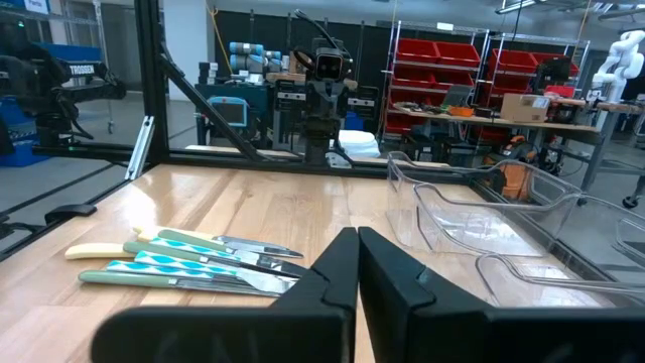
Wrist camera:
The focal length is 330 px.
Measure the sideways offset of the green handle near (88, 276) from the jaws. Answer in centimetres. left: 26.7 cm
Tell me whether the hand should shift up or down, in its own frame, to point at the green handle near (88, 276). down
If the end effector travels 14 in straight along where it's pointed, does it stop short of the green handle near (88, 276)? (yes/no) no
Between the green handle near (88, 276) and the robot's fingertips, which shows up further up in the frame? the robot's fingertips
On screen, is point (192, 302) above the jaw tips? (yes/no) no
